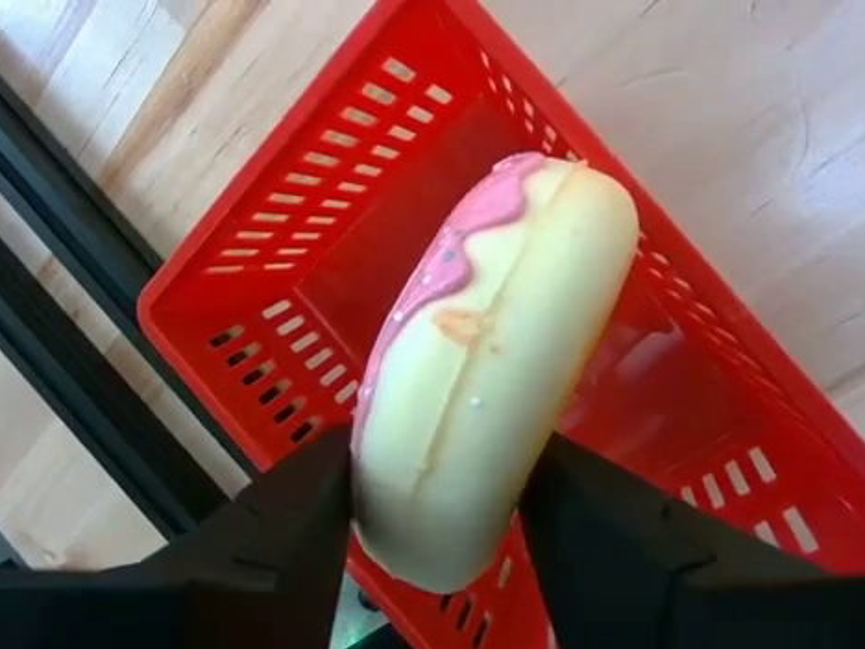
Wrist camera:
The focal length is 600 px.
width across the pink-frosted doughnut at pixel (498, 352): 2.7 cm
farther from viewpoint the small red basket at pixel (339, 241) vs the pink-frosted doughnut at pixel (498, 352): The small red basket
length estimate for the pink-frosted doughnut at pixel (498, 352): 6.5 cm
